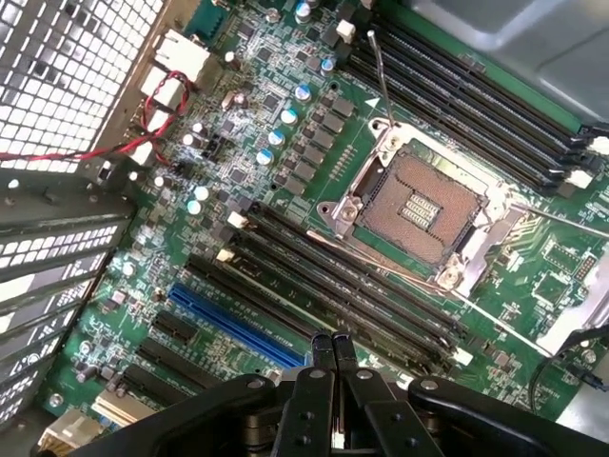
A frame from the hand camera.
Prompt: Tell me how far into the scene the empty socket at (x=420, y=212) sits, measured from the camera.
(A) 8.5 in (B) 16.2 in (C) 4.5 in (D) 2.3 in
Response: (A)

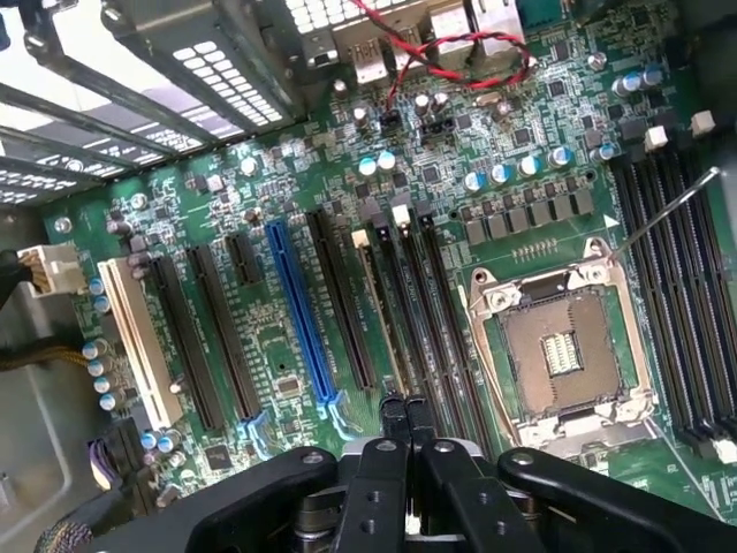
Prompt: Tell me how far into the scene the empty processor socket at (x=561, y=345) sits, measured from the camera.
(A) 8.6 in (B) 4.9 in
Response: (A)

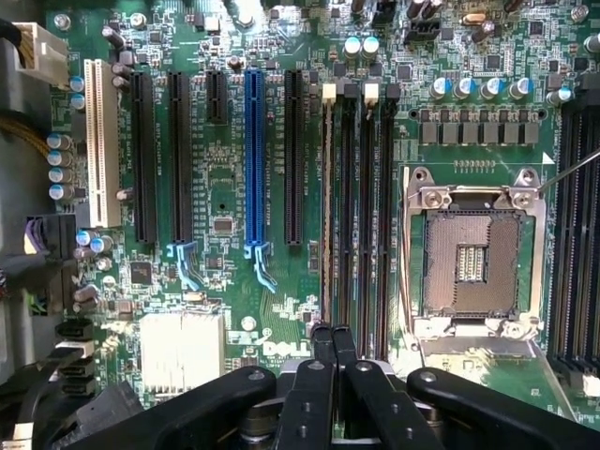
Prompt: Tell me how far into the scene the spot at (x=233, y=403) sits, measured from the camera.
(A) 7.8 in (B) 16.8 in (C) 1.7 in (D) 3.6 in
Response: (D)

